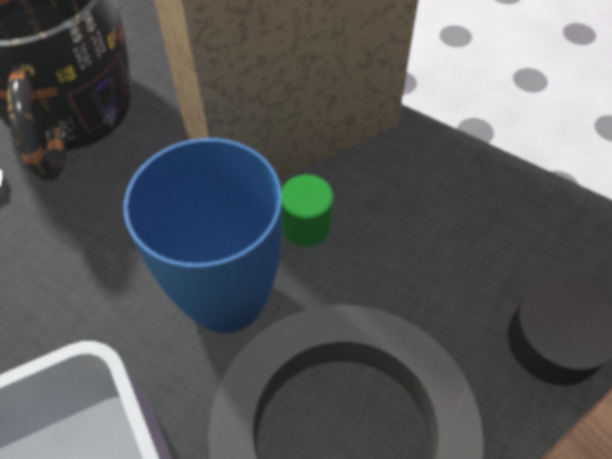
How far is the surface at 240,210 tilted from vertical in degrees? 7 degrees
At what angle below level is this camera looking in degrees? 57 degrees
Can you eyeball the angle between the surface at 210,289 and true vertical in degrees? 3 degrees
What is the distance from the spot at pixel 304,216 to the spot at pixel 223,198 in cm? 4.2 centimetres
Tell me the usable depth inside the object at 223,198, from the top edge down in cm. 8.0 centimetres
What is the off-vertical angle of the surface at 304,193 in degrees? 90 degrees
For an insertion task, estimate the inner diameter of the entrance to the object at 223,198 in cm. 5.8 centimetres
